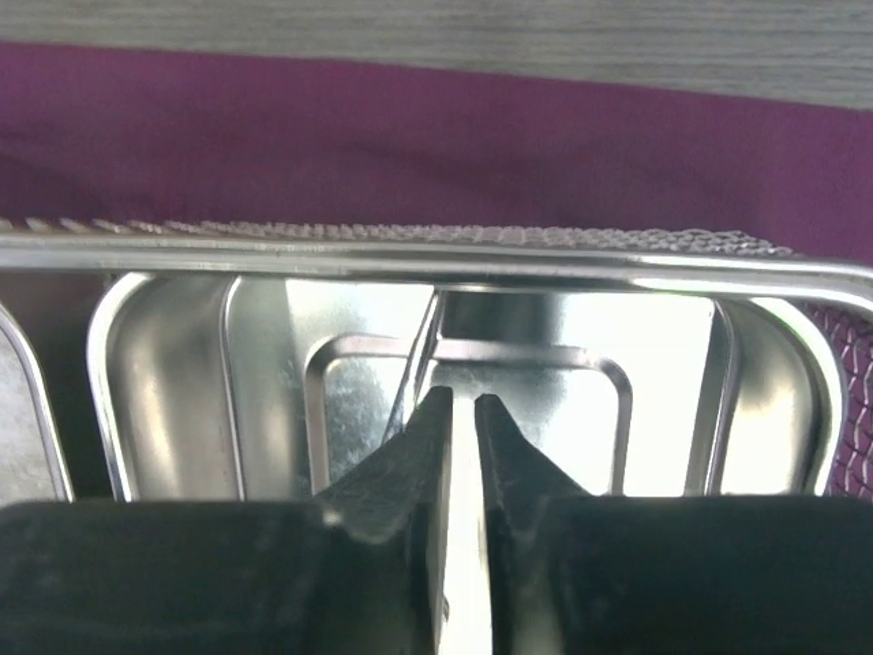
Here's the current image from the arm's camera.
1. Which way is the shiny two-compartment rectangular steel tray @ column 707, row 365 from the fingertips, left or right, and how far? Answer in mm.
Close to 67 millimeters to the right.
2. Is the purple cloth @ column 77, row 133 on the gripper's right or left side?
Easy: left.
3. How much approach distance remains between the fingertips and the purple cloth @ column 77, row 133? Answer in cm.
Around 6.7 centimeters to go.
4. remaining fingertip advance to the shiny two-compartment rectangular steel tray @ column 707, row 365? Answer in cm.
About 1.4 centimeters, forward only.
